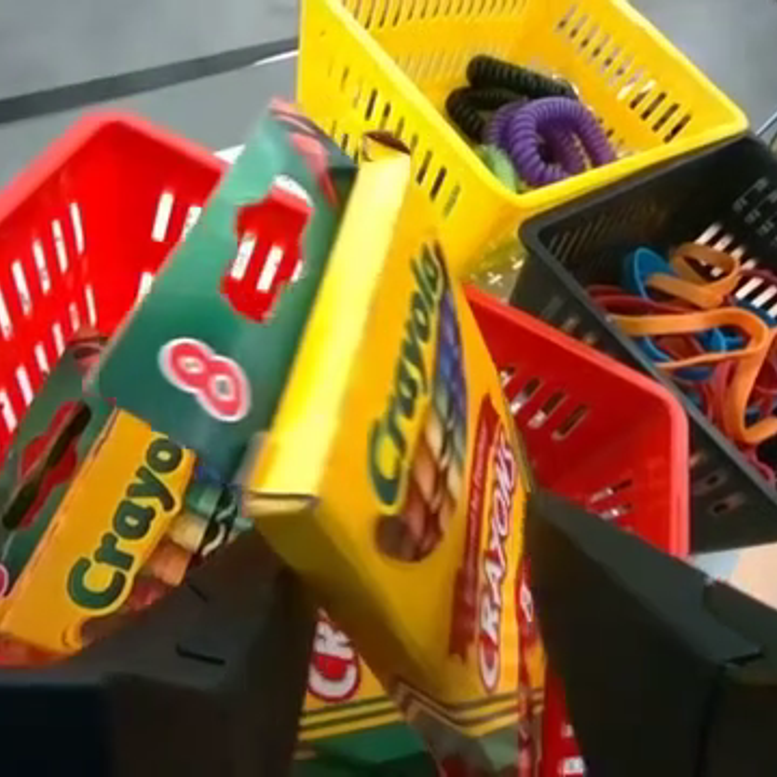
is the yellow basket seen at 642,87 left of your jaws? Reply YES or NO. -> NO
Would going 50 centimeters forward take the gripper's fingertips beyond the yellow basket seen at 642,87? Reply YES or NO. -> YES
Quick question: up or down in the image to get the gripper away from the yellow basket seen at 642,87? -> down
